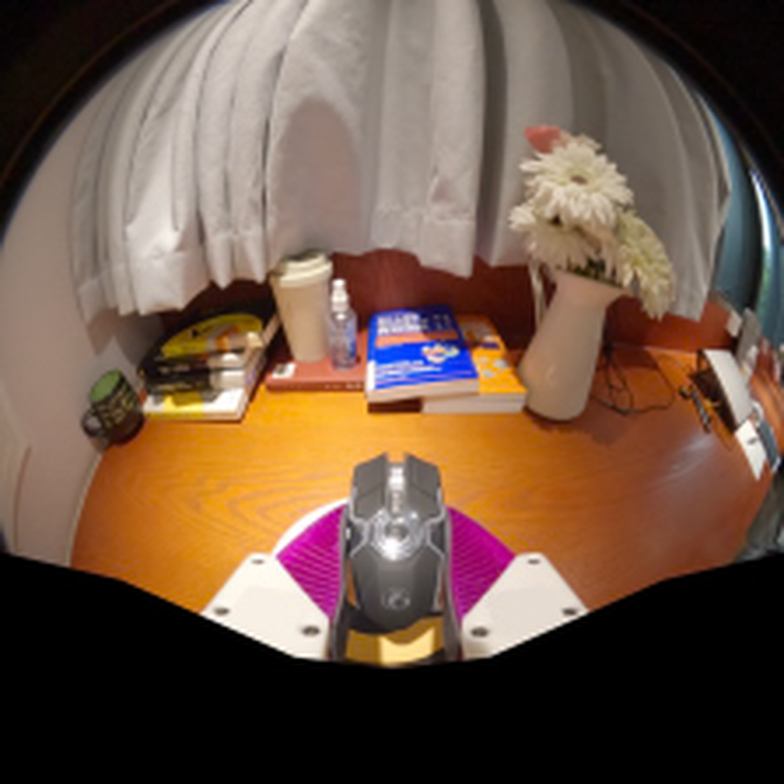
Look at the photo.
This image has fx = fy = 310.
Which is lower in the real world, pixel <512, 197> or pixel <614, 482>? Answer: pixel <614, 482>
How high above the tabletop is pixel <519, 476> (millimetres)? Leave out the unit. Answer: 0
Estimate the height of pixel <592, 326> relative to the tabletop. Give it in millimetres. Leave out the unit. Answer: 153
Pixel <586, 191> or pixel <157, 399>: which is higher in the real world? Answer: pixel <586, 191>
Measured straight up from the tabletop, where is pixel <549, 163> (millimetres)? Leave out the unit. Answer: 342
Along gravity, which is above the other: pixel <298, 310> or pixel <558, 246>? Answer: pixel <558, 246>
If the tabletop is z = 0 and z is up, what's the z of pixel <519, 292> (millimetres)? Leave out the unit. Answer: 95
